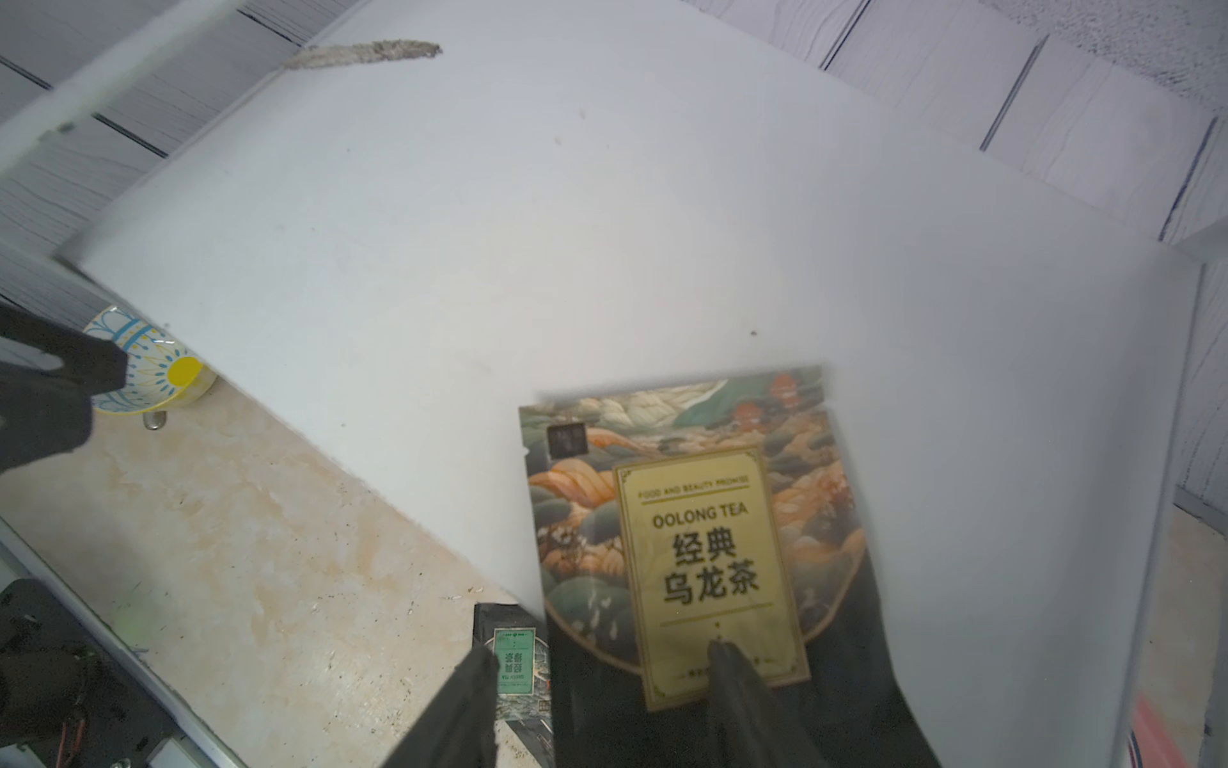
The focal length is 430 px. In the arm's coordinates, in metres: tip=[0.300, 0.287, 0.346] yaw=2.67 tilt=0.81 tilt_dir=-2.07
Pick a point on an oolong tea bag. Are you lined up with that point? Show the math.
Oolong tea bag: pixel (697, 533)
Going straight down, the gripper lands at: (608, 653)
Offset right in the image ≈ 0.021 m
Offset up in the image ≈ 0.024 m
Image right, in the arm's axes = (cos(yaw), sin(yaw)) = (cos(2.67), sin(2.67)) = (-0.891, 0.454)
Image up, in the arm's axes = (-sin(yaw), cos(yaw)) = (-0.454, -0.891)
Move = offset right · image right + offset up · image up = 0.021 · (-0.891, 0.454) + 0.024 · (-0.454, -0.891) = (-0.030, -0.012) m
Goal = tip + move = (0.300, 0.287) + (-0.030, -0.012) = (0.270, 0.275) m
Length of the move = √((-0.030)² + (-0.012)²) = 0.032 m
Lined up (within 0.02 m)? 0.032 ≥ 0.02, so no
